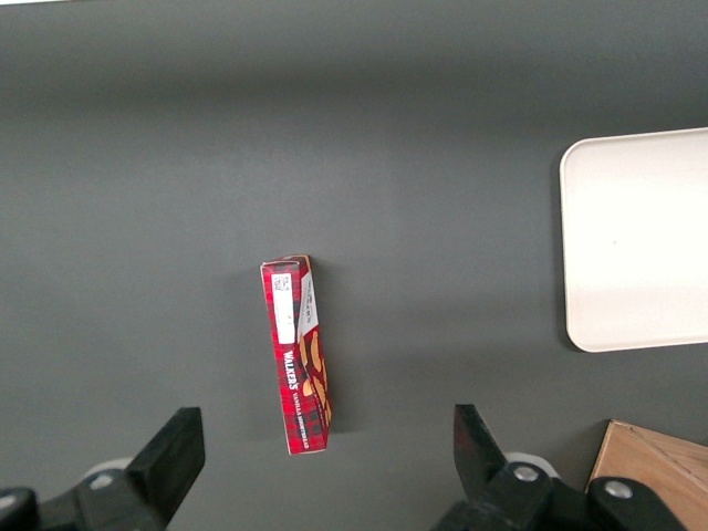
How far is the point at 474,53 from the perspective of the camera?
51.9 cm

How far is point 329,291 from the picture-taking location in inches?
21.74

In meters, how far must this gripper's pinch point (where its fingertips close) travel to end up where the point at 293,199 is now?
0.41

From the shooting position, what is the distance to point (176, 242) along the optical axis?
0.55 m

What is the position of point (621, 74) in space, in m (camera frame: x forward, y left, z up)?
(0.519, -0.321, 0.239)

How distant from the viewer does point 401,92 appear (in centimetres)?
52.5

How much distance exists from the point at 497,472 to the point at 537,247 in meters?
0.48

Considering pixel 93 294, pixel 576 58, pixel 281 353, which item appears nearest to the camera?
pixel 281 353

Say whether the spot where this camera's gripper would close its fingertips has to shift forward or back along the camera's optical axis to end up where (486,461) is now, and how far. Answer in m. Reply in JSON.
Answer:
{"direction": "back", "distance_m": 0.051}

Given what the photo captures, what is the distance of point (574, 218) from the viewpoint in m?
0.54

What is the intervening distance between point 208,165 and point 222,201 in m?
0.05

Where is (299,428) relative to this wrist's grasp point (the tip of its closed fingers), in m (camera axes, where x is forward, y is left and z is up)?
(0.303, 0.051, -0.119)

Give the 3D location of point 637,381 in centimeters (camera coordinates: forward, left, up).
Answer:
(55.9, -36.8, -14.4)

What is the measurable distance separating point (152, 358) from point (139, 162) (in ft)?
0.84

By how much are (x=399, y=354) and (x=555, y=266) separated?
22.9 centimetres

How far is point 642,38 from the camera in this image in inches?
20.24

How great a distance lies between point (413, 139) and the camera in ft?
1.74

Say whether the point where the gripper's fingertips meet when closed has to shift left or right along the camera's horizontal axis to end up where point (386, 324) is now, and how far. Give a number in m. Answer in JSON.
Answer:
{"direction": "right", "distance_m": 0.050}

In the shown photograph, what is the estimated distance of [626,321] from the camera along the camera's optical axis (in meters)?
0.55

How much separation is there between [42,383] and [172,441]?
58.9 centimetres

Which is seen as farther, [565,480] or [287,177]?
[565,480]

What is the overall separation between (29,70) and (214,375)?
444 millimetres

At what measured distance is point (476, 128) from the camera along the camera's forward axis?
0.53m

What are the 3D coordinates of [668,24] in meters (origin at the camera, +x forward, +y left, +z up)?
(0.512, -0.372, 0.294)

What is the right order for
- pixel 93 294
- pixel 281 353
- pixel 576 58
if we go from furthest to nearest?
pixel 93 294 → pixel 576 58 → pixel 281 353

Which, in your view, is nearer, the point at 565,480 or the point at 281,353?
the point at 281,353
